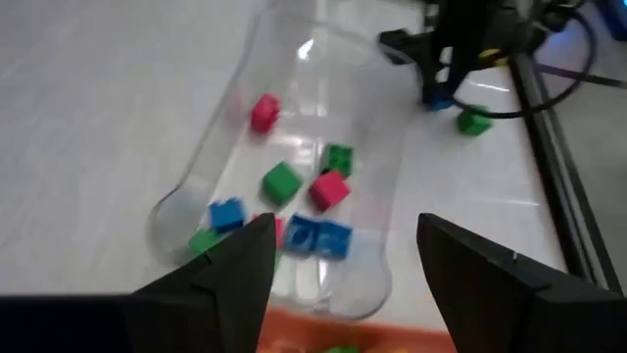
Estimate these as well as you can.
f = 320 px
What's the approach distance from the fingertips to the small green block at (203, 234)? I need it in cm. 14.5
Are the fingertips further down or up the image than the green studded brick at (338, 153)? Down.
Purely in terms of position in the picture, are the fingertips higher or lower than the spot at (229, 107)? Lower.
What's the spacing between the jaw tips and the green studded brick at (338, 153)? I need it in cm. 25.2
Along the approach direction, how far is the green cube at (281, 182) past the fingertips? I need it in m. 0.199
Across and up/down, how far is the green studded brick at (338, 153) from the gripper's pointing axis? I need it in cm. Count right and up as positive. (1.6, -4.4)
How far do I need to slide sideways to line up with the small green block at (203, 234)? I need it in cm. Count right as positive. -10.8
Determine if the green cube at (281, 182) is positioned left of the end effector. Yes.
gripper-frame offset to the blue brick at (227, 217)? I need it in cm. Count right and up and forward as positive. (-8.9, -7.8, 15.9)
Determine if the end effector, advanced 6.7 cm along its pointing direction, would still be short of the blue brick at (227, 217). Yes.
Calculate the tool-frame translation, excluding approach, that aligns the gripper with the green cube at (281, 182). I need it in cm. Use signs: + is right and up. (-4.4, -6.0)
